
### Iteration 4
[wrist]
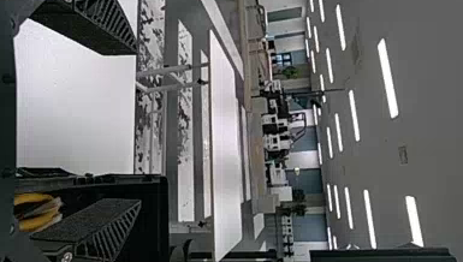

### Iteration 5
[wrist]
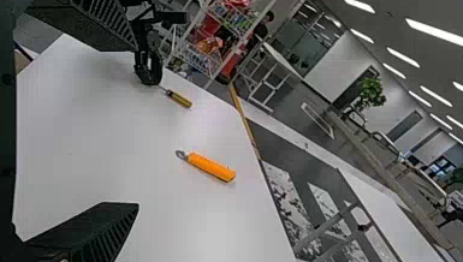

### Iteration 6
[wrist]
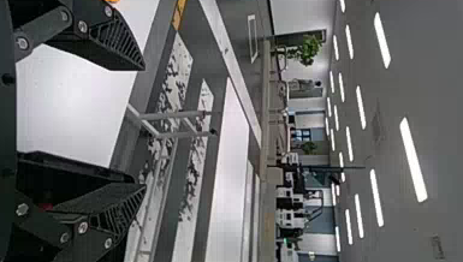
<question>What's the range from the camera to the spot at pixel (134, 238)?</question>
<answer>1.77 meters</answer>
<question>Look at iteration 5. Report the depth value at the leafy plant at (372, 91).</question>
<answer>6.82 meters</answer>
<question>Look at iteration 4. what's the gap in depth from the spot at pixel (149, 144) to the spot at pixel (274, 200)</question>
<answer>4.69 meters</answer>
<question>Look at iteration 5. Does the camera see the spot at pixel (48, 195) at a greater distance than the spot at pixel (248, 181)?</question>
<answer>no</answer>
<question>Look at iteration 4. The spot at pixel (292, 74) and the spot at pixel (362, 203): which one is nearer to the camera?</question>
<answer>the spot at pixel (362, 203)</answer>
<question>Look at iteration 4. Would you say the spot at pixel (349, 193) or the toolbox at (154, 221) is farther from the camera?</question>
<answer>the spot at pixel (349, 193)</answer>
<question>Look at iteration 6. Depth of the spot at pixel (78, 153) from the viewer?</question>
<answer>0.47 meters</answer>
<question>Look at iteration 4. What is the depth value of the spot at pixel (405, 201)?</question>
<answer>3.77 meters</answer>
